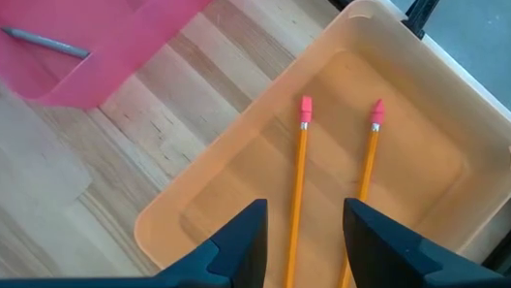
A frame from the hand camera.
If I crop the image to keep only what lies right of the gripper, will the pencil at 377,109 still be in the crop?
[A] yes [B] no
[A] yes
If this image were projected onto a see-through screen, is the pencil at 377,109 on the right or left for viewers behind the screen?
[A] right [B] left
[B] left
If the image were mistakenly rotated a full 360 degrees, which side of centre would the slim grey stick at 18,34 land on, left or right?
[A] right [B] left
[B] left
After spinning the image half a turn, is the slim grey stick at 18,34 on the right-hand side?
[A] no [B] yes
[B] yes
